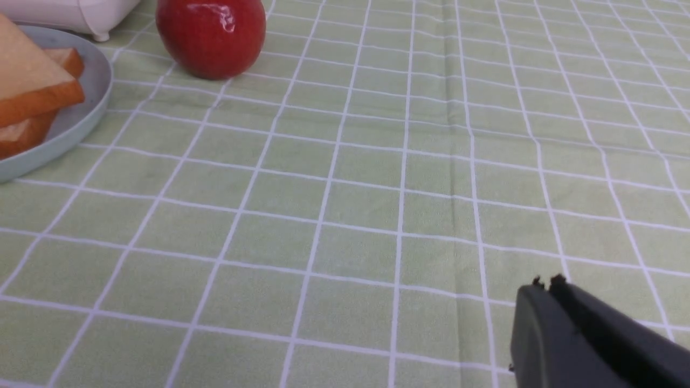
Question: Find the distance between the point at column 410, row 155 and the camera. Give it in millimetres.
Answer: 337 mm.

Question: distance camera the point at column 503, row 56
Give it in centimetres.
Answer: 44.9 cm.

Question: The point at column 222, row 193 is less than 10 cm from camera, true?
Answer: No.

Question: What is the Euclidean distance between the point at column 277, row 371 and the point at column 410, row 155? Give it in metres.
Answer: 0.175 m.

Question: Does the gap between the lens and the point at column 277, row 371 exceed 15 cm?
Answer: Yes.

